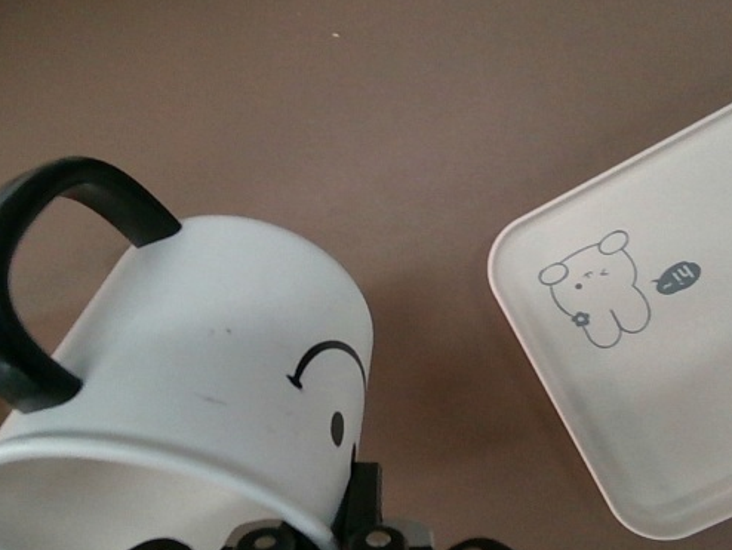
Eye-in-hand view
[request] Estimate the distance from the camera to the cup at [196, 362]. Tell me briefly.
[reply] That's 12.4 centimeters.
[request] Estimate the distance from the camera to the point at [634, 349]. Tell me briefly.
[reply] That's 35.3 centimeters.
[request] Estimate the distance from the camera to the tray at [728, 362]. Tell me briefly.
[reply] That's 34.5 centimeters.
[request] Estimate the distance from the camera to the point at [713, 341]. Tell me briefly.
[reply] That's 34.6 centimeters.
